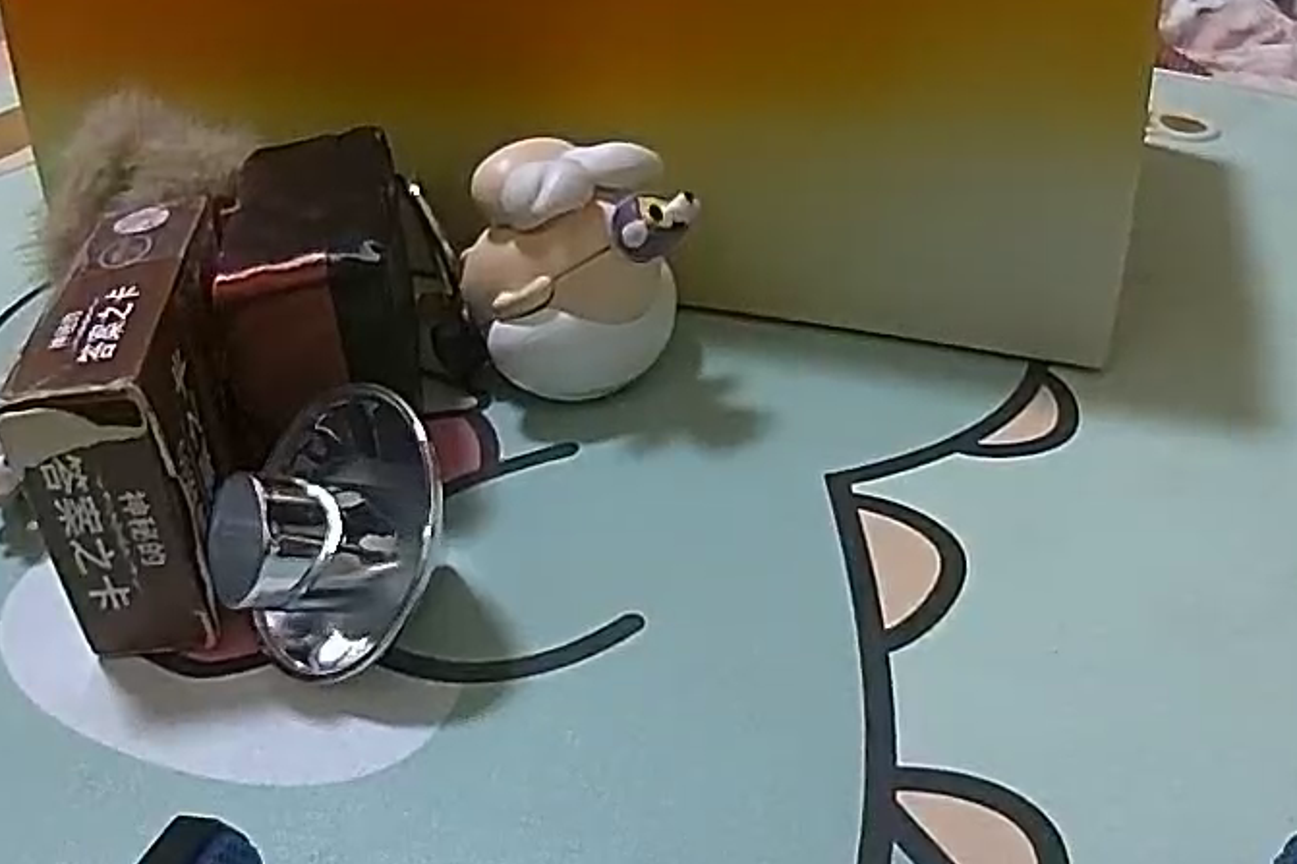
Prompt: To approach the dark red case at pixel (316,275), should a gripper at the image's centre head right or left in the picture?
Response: Left.

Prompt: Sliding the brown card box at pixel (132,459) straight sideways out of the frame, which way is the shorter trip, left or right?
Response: Left.

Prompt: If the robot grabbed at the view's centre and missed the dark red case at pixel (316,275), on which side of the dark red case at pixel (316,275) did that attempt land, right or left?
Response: Right.

